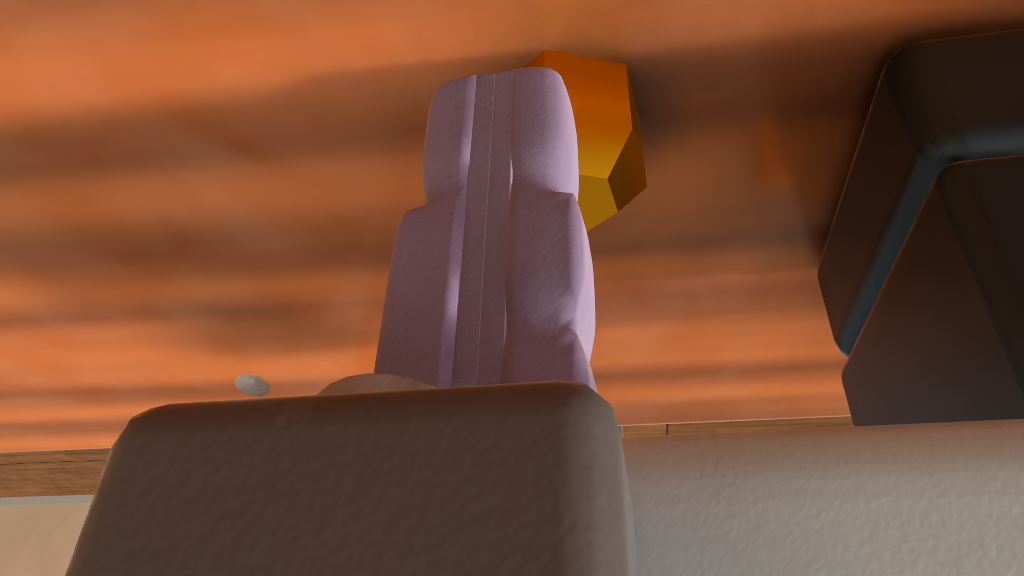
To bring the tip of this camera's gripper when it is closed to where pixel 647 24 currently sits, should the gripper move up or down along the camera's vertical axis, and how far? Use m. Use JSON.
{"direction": "up", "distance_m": 0.033}

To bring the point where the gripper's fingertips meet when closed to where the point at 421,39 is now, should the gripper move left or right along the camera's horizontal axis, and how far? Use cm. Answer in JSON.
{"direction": "left", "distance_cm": 2.2}

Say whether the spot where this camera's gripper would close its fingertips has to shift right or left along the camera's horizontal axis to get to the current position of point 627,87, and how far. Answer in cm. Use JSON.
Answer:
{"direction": "right", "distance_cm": 2.8}

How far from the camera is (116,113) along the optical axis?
0.627ft

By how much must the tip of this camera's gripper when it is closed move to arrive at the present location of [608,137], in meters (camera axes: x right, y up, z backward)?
(0.023, 0.005, -0.044)

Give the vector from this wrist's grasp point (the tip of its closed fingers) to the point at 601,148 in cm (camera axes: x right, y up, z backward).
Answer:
(2.1, 0.2, -4.4)

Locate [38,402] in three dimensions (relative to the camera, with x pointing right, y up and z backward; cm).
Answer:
(-25.1, -6.1, -36.3)

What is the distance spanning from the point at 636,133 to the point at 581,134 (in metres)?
0.020

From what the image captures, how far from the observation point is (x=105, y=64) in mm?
177

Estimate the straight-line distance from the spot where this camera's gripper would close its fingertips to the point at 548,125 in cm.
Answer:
1.8

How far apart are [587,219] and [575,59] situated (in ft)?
0.130

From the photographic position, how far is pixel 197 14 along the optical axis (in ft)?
0.538

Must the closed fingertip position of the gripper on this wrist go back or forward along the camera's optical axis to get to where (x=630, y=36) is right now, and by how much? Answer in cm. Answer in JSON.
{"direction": "forward", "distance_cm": 5.1}

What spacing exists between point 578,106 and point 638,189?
2.7 centimetres

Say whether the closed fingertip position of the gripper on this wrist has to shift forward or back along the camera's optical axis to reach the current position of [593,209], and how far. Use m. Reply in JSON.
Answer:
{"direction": "forward", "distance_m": 0.054}

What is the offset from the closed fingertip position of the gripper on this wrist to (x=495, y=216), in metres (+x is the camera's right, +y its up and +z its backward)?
(-0.002, -0.021, 0.023)

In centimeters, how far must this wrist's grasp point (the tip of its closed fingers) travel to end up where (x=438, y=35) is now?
6.3

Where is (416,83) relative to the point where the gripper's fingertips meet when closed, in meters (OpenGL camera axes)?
(-0.025, 0.023, -0.065)

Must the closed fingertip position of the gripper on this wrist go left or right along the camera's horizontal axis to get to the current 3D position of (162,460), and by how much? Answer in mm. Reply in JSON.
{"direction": "left", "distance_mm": 20}

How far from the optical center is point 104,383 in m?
0.341
